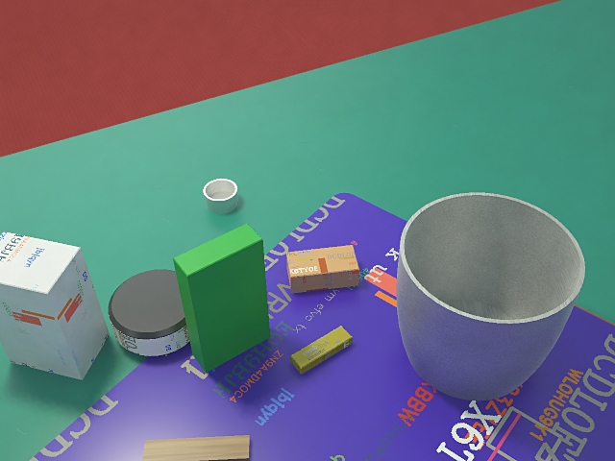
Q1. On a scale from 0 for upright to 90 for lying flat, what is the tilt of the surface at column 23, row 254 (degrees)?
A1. ~90°

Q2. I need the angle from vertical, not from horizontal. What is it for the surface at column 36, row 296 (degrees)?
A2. ~1°

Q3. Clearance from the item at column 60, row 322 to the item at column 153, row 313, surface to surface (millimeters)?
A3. ~5 mm

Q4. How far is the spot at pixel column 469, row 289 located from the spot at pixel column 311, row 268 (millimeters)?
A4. ~156 mm

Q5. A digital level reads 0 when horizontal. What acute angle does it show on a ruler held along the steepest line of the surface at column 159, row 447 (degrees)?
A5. ~0°

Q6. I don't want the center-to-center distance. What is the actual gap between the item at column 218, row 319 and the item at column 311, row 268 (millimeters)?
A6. ~48 mm

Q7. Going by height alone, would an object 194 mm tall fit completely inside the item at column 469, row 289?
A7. nope

